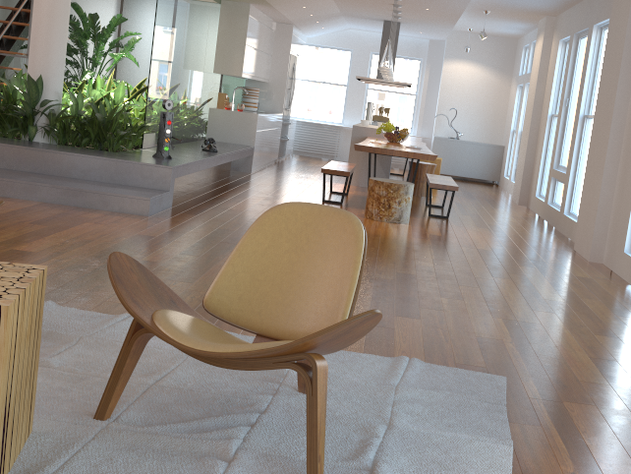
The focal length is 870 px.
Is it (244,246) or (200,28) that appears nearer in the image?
(244,246)

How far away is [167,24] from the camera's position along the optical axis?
30.8 feet

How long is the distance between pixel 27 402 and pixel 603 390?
8.10 ft

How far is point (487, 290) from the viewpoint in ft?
19.1

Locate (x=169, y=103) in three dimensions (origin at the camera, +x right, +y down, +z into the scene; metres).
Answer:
(-1.38, -1.26, 8.32)

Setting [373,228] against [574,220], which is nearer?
[373,228]

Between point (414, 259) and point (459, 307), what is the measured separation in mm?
1532

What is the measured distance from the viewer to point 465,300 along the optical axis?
5.43 metres

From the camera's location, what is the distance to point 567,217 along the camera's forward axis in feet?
31.0

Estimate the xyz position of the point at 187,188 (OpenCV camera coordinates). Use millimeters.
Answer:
(-1360, -521, 9396)

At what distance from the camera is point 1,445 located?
232 cm

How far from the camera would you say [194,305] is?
451 centimetres

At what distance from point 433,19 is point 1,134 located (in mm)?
6599

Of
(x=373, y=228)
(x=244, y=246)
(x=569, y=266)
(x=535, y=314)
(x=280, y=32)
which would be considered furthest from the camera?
(x=280, y=32)

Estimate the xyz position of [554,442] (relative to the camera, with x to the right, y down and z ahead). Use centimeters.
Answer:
(87, 75, 316)

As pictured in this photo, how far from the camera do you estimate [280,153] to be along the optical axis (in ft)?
48.2

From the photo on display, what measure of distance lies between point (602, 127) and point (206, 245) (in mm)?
3930

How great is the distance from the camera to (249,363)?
2665mm

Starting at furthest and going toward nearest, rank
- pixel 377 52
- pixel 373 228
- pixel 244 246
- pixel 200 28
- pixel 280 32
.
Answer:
1. pixel 377 52
2. pixel 280 32
3. pixel 200 28
4. pixel 373 228
5. pixel 244 246

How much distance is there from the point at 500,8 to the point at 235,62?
12.3 feet

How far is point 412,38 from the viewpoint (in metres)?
16.5

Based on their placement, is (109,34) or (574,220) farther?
(109,34)

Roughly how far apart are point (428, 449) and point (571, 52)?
8.55 m
